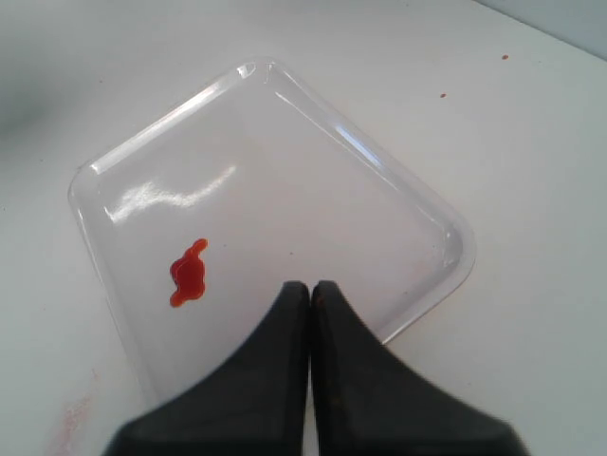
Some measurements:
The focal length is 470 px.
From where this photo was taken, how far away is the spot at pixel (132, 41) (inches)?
18.8 inches
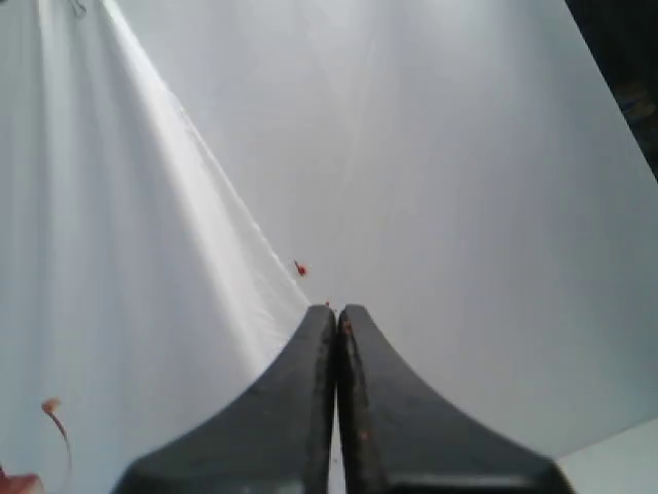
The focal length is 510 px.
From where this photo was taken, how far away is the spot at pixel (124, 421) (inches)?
28.9 inches
